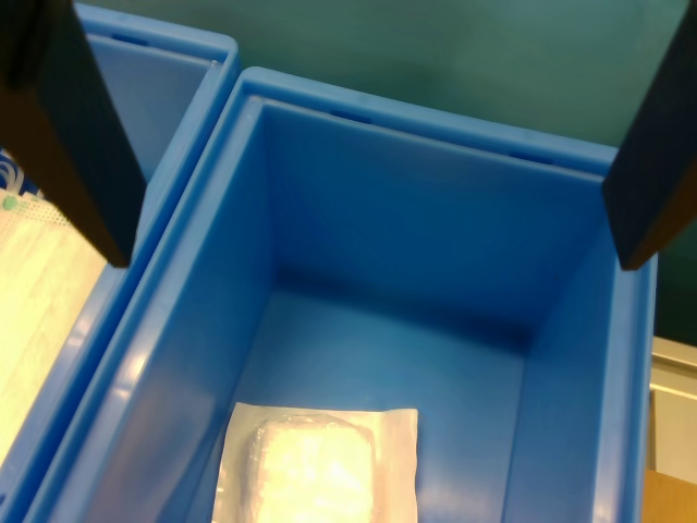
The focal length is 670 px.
Relative to the camera, the spot at pixel (x=464, y=317) sits at a depth of 0.346 meters.
Relative to the camera, the spot at pixel (x=237, y=126) sits at a depth of 0.242 meters.
Relative to the camera, the spot at pixel (x=400, y=328) sits at a depth of 0.343 meters.
Relative to the camera, the spot at pixel (x=524, y=146) sits at a depth of 0.233 meters.
Relative to the camera, the spot at pixel (x=288, y=159) sits at a depth of 0.270 meters.
Relative to the camera, the spot at pixel (x=242, y=219) sits at a depth of 0.259 meters.
The estimated depth of the spot at pixel (x=482, y=489) from the camera is 0.303 meters.
